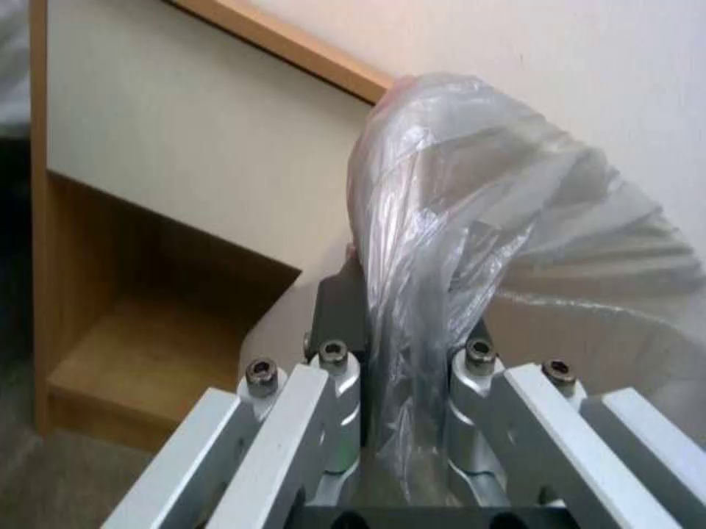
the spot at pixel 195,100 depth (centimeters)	32
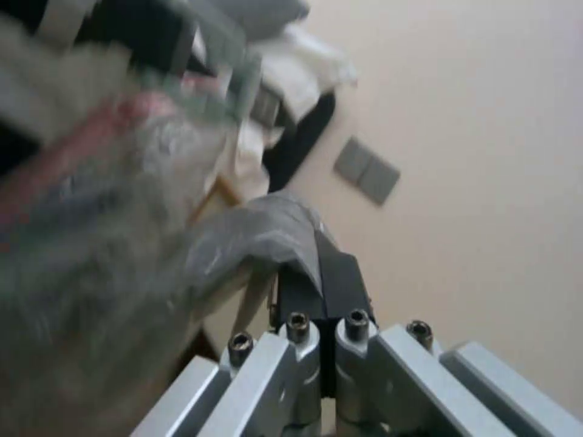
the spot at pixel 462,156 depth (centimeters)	77
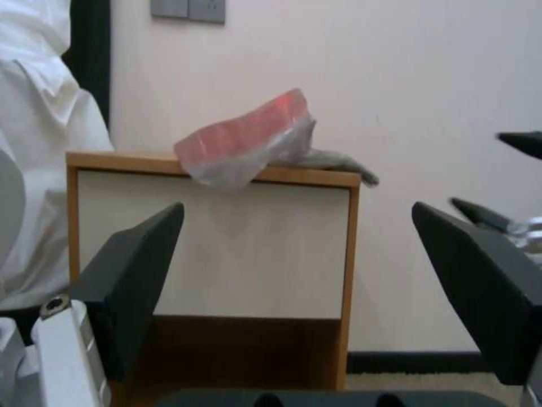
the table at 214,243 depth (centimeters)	38
